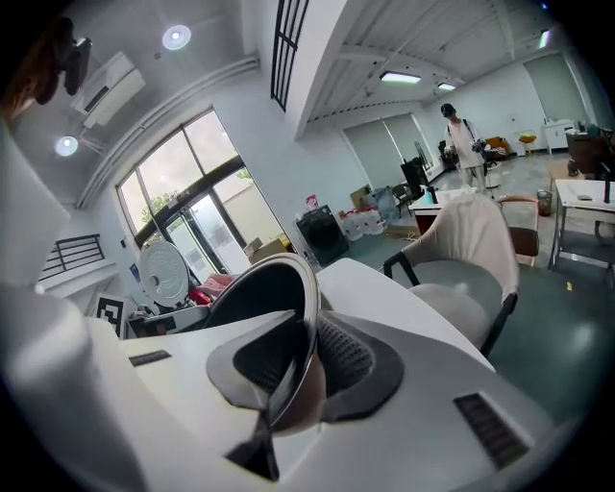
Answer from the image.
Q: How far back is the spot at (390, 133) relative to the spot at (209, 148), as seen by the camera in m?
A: 0.73 metres
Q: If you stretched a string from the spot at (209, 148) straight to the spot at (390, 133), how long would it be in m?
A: 4.97 metres
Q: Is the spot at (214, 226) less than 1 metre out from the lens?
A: No
